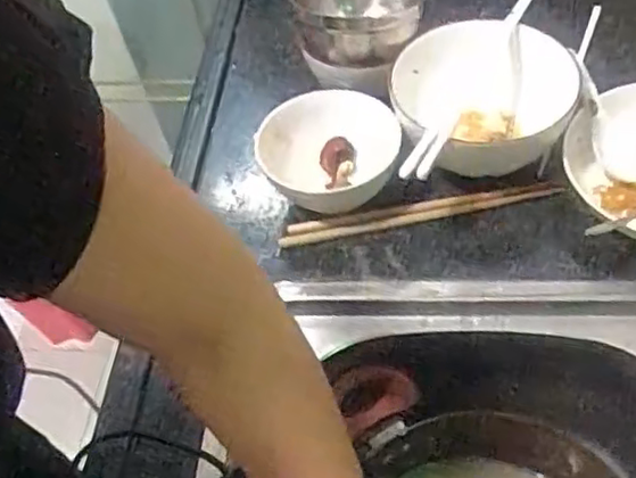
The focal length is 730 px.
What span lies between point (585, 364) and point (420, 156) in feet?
0.641

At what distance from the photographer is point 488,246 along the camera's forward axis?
559 mm

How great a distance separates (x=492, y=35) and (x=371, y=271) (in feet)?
0.724

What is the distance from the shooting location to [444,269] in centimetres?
54.8

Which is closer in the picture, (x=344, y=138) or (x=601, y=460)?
(x=601, y=460)

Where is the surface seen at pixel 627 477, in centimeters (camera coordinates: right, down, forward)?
(23.1, 17.8, 50.8)

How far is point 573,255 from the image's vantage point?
541mm

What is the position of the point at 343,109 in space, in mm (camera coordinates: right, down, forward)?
(22, -100, 588)

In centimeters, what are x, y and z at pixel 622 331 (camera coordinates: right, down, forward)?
(22.5, 6.8, 51.2)

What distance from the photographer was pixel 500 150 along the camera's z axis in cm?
55.1

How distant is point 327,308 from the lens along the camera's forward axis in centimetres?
55.1

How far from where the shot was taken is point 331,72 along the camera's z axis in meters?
0.635

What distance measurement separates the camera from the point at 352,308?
0.548 metres

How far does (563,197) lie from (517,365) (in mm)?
142

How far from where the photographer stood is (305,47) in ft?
2.091

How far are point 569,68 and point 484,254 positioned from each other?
18.1cm

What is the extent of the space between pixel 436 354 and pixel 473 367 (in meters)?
0.030

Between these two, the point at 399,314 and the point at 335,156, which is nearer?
the point at 399,314

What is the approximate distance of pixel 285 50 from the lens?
0.735 meters

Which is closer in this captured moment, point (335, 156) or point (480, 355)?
point (480, 355)

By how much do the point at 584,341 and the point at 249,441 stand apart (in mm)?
278
